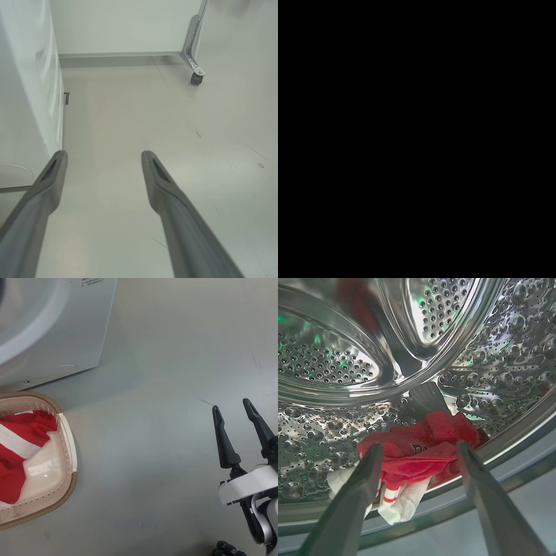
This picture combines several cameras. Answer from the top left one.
**Of point column 11, row 266 and the caster wheel @ column 196, row 78, which is a longer way from the camera?**
the caster wheel @ column 196, row 78

**Depth of point column 158, row 13 from the viewer, in centimetres?**
75.7 cm

**How much depth separates point column 263, row 230 from point column 137, row 72, in centimetres?**
38.9 cm

